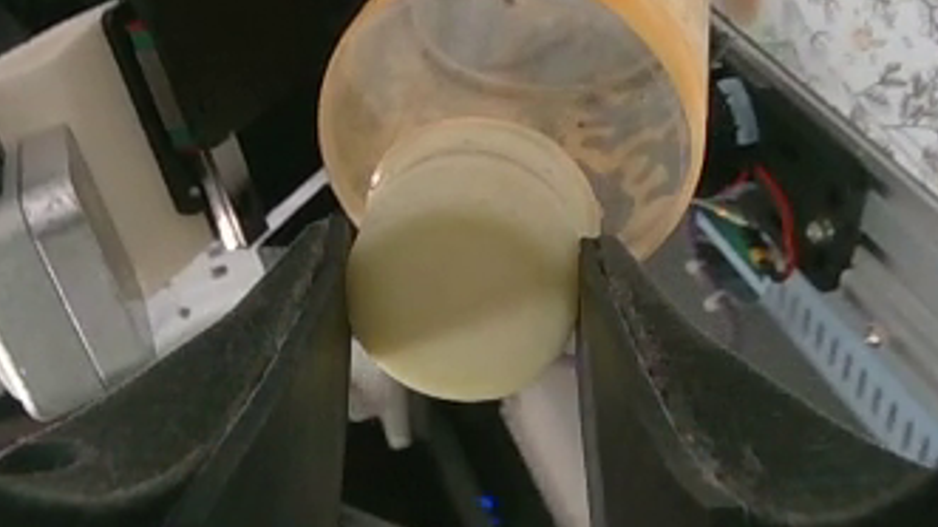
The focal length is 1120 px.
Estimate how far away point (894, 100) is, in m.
0.45
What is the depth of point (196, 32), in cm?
23.3
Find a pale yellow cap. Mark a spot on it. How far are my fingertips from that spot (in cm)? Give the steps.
Where the fingertips would meet: pixel (468, 244), depth ≈ 14.9 cm
Pale yellow cap: pixel (474, 293), depth ≈ 14.1 cm
Ahead = object depth - fingertip depth = 14.1 - 14.9 = -0.8 cm
Right of the fingertips ≈ 0.1 cm
Down from the fingertips ≈ 0.5 cm
Total distance = √(ahead² + right² + down²) = √((-0.8)² + 0.1² + 0.5²) = 0.9 cm
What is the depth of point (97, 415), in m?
0.08
